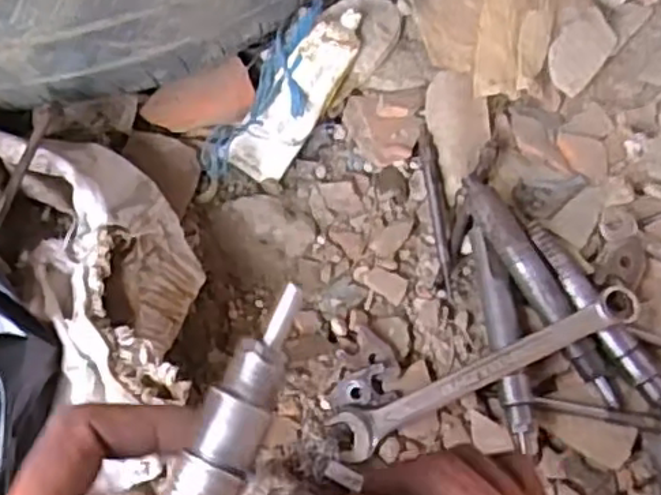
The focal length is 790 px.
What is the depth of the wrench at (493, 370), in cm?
49.7
